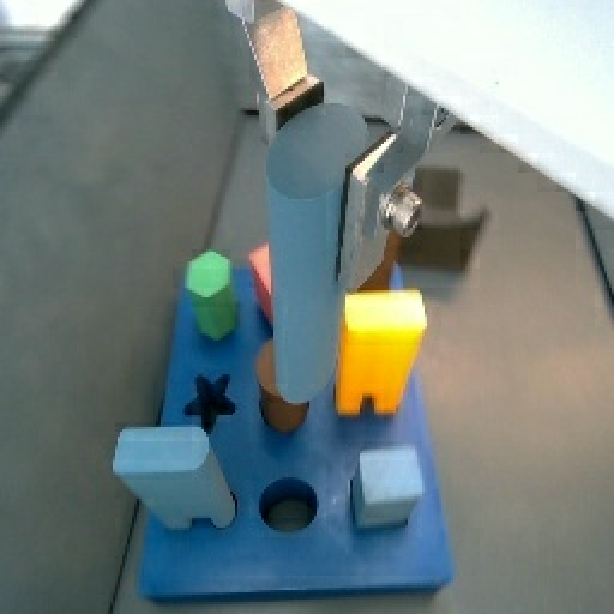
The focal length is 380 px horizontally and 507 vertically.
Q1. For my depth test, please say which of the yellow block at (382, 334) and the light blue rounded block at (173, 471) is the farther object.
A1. the yellow block

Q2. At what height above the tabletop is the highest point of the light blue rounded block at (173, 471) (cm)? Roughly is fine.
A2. roughly 15 centimeters

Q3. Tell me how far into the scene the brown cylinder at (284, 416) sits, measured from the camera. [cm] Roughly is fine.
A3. roughly 30 centimeters

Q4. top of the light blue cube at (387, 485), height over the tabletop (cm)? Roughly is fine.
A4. roughly 10 centimeters

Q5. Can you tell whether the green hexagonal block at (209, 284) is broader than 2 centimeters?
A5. yep

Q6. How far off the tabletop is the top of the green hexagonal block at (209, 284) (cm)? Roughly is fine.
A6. roughly 10 centimeters

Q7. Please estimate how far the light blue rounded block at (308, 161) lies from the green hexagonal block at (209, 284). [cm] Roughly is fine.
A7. roughly 22 centimeters

